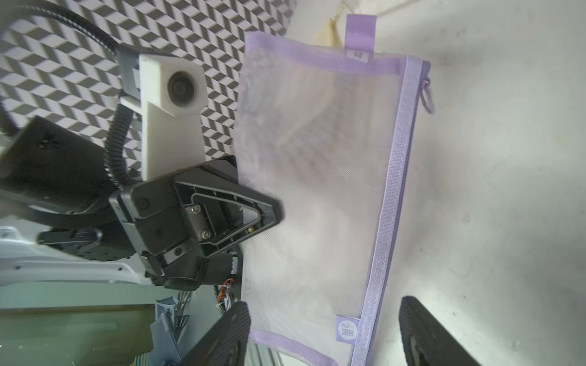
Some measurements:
what is distance of the spot at 131,58 to the camera
I need it in centimetres. Round it.
Answer: roughly 15 cm
how far apart the spot at 313,63 and the spot at 131,58
I need it in centimetres. Round it.
Answer: roughly 12 cm
Looking at this photo, what's the depth of the spot at 480,67, in centimetres? Round it.
Answer: roughly 15 cm
What's the camera depth reading for the spot at 496,23, in centimetres? Round it.
Answer: roughly 15 cm
Please report the distance between the lens and the spot at 164,38. I need it in centimetres. Round it.
Answer: roughly 52 cm
Let me know the depth of the spot at 410,14. I need it in centimetres. Round it.
Answer: roughly 22 cm
